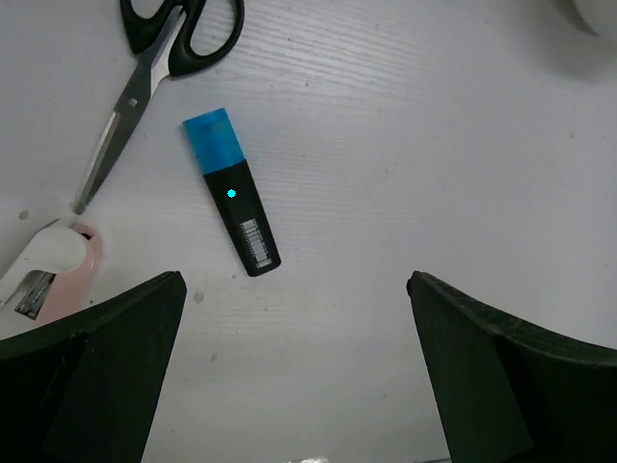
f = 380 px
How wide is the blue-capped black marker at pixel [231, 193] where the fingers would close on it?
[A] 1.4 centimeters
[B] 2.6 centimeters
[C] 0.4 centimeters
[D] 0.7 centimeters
[B] 2.6 centimeters

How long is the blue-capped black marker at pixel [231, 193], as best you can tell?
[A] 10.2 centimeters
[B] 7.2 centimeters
[A] 10.2 centimeters

